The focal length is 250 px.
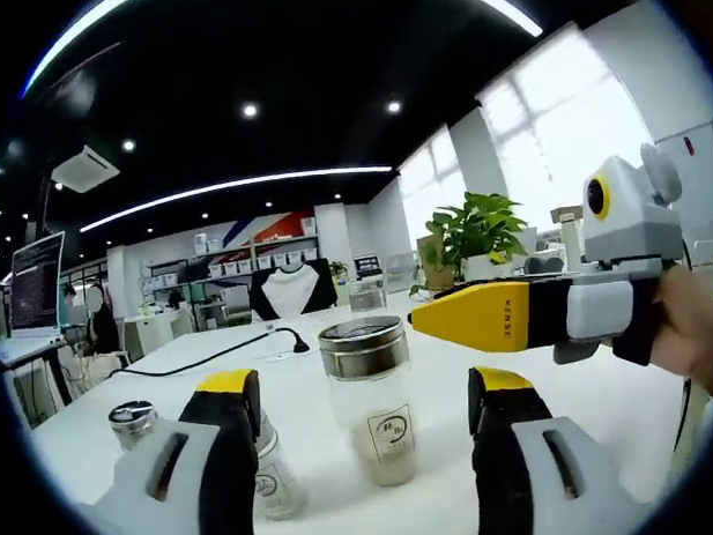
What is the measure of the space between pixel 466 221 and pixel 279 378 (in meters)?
0.760

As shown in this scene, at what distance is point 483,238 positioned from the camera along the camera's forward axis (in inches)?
29.32

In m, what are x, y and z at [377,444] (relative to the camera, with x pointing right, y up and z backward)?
(0.012, -0.111, -0.123)

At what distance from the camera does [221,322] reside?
4367mm

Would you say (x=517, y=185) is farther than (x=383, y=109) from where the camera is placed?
No

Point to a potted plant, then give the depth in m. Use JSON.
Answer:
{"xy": [480, 232], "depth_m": 0.745}

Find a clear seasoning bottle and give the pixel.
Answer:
[374,413]

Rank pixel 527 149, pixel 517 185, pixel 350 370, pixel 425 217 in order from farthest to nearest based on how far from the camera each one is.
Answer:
pixel 425 217 → pixel 517 185 → pixel 527 149 → pixel 350 370

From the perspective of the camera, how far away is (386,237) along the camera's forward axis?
209.03 inches

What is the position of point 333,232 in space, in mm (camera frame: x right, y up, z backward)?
(-523, 781, -5438)

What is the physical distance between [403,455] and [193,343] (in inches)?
34.19

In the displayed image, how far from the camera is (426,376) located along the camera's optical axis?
0.981 ft

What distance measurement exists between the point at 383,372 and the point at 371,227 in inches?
228.80

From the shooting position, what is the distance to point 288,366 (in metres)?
0.426

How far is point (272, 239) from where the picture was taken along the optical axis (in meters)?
5.060

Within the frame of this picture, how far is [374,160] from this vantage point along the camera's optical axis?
4.289 meters

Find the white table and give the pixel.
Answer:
(634,394)

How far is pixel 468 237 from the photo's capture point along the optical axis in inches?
30.33

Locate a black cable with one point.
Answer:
[220, 354]

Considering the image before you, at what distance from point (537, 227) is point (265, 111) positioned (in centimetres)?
335.4

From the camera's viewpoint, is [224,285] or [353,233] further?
[353,233]
